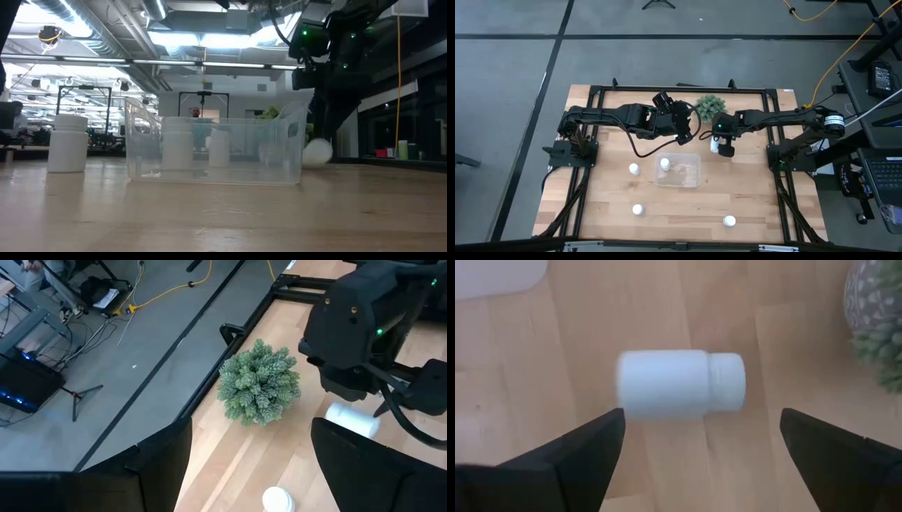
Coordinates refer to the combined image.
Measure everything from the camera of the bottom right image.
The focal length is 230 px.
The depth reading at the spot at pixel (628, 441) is 17.3 cm.
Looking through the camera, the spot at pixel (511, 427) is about 17.2 cm away.
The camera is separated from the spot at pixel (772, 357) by 16.8 cm.
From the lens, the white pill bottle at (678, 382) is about 11.8 cm away.
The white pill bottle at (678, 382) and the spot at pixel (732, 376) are 2.9 cm apart.
